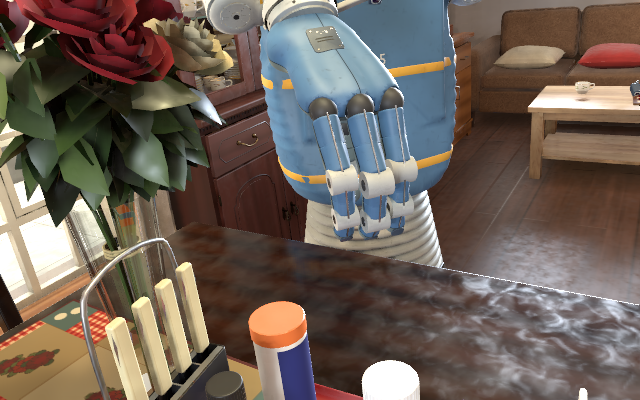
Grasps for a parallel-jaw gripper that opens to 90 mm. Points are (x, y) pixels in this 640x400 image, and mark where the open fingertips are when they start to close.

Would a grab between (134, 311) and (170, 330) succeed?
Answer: No

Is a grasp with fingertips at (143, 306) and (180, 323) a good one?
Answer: No

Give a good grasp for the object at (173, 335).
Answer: [[150, 306], [188, 312]]

